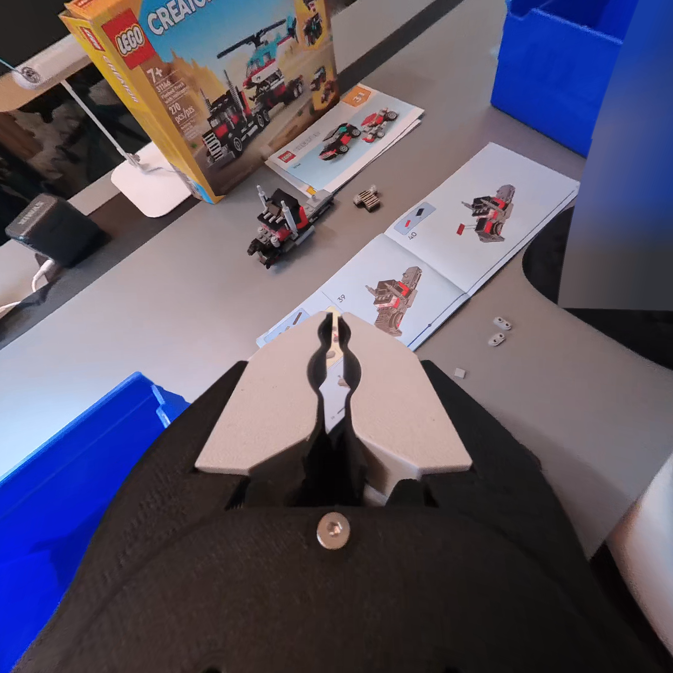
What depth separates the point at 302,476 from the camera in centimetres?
7.3

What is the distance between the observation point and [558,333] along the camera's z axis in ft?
0.87

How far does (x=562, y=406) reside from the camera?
0.24 meters

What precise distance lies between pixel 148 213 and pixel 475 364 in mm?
479

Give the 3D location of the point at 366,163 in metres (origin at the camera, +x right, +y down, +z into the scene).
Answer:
(0.040, -0.235, 0.384)

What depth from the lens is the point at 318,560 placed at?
46 millimetres

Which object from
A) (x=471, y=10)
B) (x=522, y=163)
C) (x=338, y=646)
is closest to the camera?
(x=338, y=646)

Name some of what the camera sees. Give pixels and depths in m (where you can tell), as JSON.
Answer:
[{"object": "grey table", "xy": [163, 298], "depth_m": 0.356}, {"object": "open booklet", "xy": [433, 262], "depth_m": 0.313}, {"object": "half-built truck", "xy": [286, 225], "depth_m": 0.318}, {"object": "tiny grey tile", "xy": [459, 373]}, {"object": "blue bin", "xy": [91, 455], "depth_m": 0.219}, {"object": "closed booklet", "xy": [349, 142], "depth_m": 0.406}]

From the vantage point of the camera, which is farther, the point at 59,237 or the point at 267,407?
the point at 59,237

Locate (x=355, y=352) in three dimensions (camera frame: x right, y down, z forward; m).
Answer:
(0.007, 0.006, 0.099)

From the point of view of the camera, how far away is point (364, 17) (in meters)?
0.53

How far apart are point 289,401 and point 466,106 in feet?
1.66

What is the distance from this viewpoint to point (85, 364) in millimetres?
337

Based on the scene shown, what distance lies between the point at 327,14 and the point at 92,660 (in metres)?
0.55

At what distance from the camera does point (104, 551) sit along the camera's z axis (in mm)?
50

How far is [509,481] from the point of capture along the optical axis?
0.199 feet

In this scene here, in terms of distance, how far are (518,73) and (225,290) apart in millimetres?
434

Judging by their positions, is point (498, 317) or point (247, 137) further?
point (247, 137)
